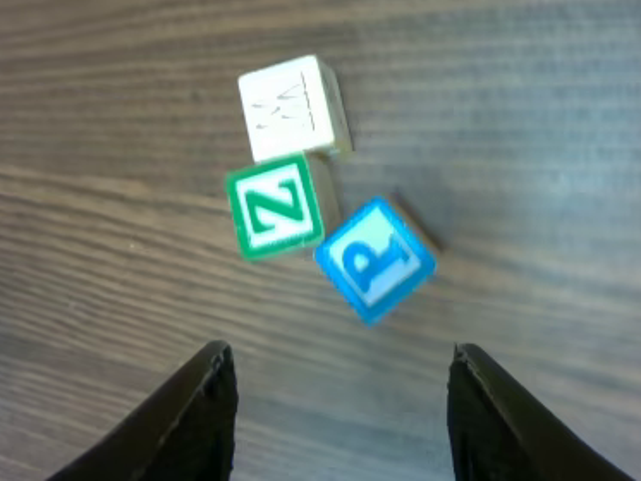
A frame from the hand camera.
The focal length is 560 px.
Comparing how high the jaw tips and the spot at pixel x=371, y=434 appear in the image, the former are higher.
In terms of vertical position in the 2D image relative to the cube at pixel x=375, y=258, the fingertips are further down.
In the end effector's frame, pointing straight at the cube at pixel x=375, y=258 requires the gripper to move down.
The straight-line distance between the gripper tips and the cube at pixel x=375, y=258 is 83mm.
